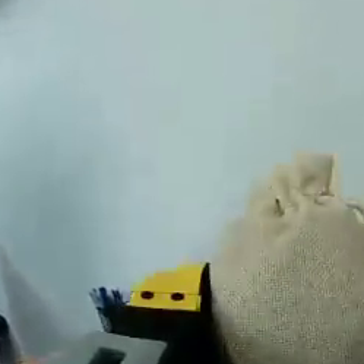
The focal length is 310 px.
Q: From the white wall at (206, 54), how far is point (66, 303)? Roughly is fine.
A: Estimated: 81 cm.
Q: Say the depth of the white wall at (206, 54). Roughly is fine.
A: 70 cm.
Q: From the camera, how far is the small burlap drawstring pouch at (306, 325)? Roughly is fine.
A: Roughly 7 cm from the viewpoint.
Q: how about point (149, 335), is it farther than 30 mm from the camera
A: yes
